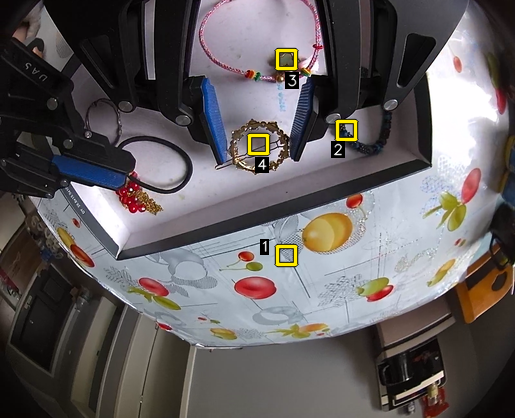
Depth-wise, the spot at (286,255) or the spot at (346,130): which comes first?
The spot at (346,130).
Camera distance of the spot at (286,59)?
3.9in.
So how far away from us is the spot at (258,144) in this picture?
5.3in.
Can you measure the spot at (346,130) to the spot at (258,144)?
2.5in.
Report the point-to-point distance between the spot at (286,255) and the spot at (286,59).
7.1in.
